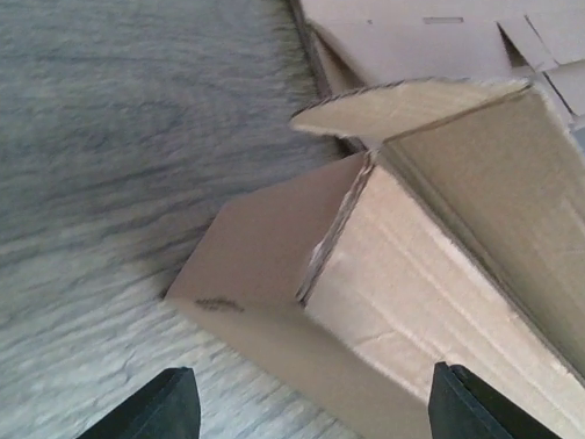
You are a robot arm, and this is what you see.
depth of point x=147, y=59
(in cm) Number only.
19.9
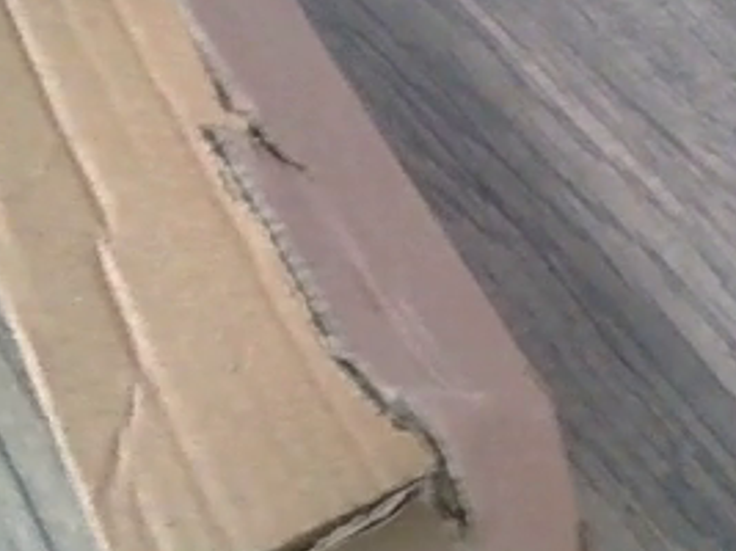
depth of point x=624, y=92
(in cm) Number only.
28.1
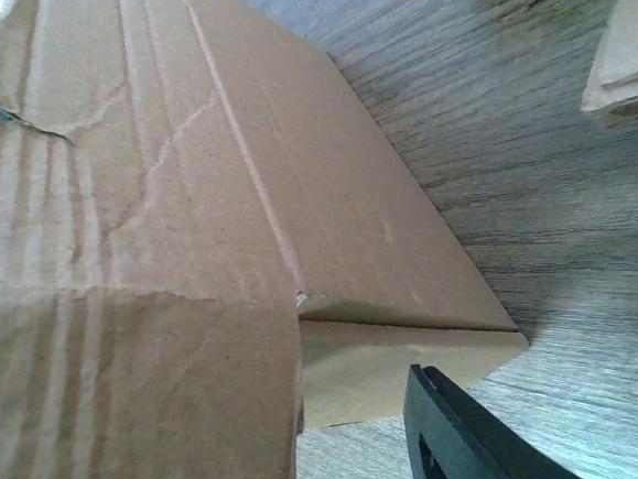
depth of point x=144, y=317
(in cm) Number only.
5.9
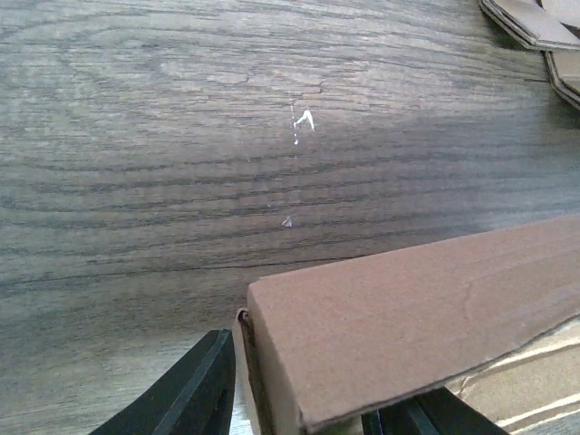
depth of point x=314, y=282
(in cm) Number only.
9.1
